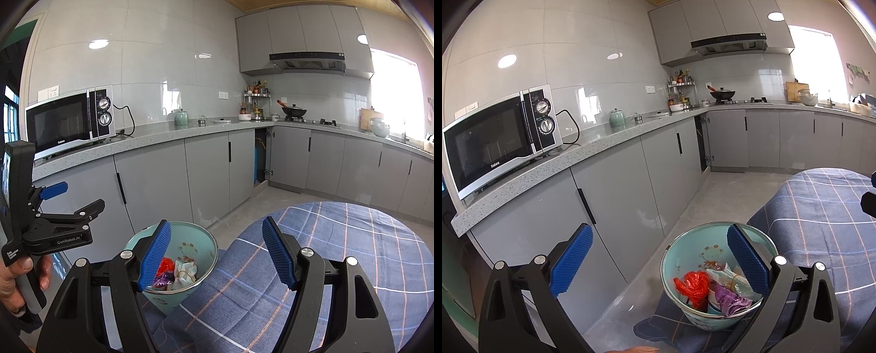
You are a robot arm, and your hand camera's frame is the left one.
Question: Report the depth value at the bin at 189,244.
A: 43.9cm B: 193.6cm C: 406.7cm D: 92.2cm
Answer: A

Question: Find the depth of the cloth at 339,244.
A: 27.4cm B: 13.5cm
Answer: A

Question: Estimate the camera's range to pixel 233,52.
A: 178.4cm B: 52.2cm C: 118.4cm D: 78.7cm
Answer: A

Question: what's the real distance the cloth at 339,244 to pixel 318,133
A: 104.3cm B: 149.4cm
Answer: B

